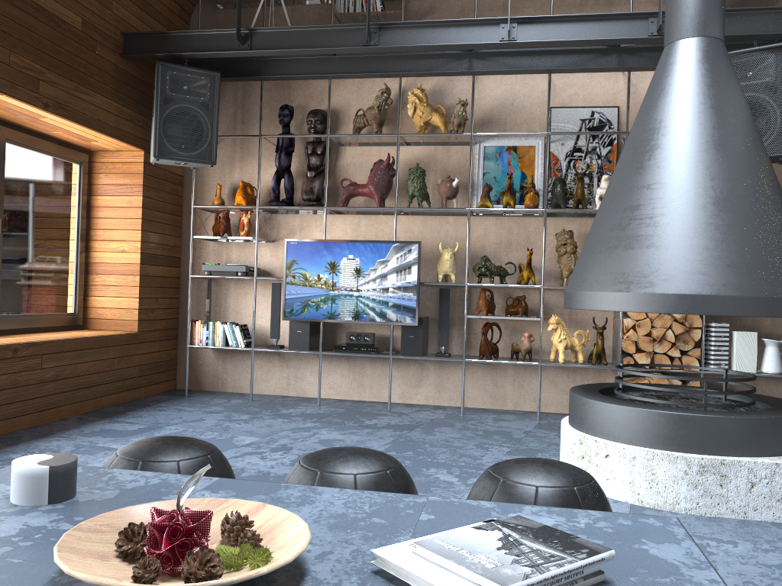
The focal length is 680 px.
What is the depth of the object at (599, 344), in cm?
506.8
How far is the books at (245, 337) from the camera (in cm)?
557.1
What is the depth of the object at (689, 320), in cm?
495.3
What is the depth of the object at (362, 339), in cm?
543.2
